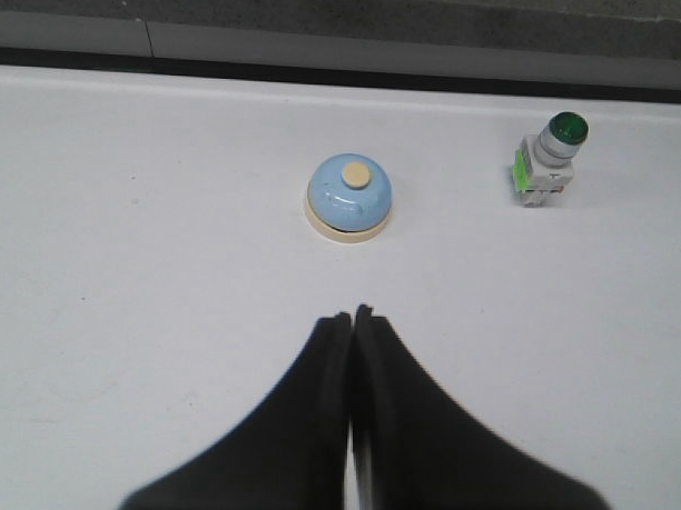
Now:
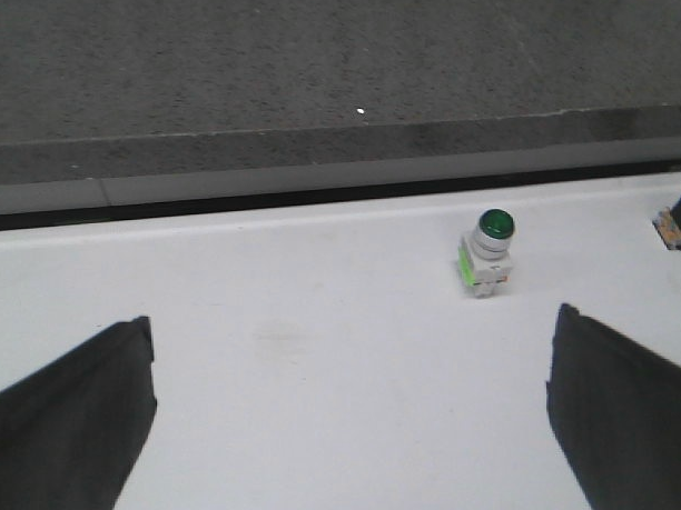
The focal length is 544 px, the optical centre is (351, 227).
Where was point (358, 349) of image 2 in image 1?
[398, 241]
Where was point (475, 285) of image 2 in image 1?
[528, 191]
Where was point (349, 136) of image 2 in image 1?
[423, 11]
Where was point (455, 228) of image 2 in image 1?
[515, 133]
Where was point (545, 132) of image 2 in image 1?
[634, 40]
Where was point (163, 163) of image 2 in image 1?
[217, 14]
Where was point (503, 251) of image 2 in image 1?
[568, 159]
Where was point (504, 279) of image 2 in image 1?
[560, 189]
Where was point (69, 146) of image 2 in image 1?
out of view
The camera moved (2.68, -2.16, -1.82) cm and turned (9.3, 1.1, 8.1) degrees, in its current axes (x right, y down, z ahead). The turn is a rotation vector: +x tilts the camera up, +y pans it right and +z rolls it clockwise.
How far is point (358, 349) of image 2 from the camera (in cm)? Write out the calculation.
Same point in image 1: (398, 241)
Lens distortion: small
Without the rotation = (398, 241) rotated by (-9.3, -1.1, -8.1) degrees = (396, 324)
Disparity in x = 396 - 358 = 38 px
Pixels from centre = 396 - 351 = 45 px
Depth = (focal length × move right - pixels from centre × move ahead) / disparity = (544 × 2.68 - 45 × (-1.82)) / 38 = (1457.92 - (-81.9)) / 38 = 1539.82 / 38 = 40.5 cm
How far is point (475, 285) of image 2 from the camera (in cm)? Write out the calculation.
Same point in image 1: (528, 191)
Lens distortion: small
Without the rotation = (528, 191) rotated by (-9.3, -1.1, -8.1) degrees = (516, 255)
Disparity in x = 516 - 475 = 41 px
Pixels from centre = 516 - 351 = 165 px
Depth = (focal length × move right - pixels from centre × move ahead) / disparity = (544 × 2.68 - 165 × (-1.82)) / 41 = (1457.92 - (-300.3)) / 41 = 1758.22 / 41 = 42.9 cm
